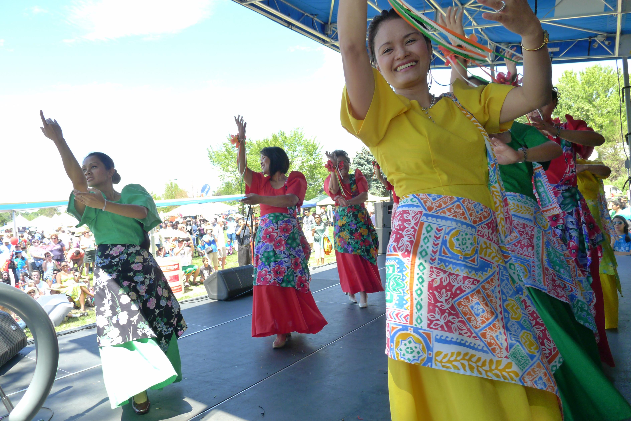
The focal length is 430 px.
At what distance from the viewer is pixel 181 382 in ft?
9.66

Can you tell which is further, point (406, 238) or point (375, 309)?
point (375, 309)

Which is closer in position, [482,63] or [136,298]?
[482,63]

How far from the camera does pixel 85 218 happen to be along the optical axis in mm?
2559

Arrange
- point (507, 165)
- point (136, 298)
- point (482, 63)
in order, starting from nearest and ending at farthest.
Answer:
point (482, 63)
point (507, 165)
point (136, 298)

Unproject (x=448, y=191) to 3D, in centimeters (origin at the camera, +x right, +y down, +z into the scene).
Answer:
(37, -5, 120)

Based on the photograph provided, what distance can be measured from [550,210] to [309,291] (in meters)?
2.10

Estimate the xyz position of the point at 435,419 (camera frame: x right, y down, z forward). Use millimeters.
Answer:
(321, 559, 1146)

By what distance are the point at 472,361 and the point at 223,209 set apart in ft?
57.5

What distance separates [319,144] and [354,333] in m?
33.1

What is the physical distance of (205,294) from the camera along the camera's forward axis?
21.5ft

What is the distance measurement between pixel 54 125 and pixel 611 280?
4.19 metres

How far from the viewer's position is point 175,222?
15.6 meters

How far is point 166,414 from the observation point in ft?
8.10

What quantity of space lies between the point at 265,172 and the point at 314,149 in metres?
33.0

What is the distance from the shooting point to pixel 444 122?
1.26 m

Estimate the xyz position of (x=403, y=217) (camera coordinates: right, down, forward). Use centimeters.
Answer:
(25, 2, 122)

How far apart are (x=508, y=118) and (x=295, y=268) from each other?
254 centimetres

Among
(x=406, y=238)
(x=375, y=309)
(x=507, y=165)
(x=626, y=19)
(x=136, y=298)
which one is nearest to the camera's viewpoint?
(x=406, y=238)

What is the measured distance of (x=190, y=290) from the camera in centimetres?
889

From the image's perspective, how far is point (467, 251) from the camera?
1.16m

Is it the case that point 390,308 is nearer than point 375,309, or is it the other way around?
point 390,308

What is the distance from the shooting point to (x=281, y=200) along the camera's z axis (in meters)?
3.50
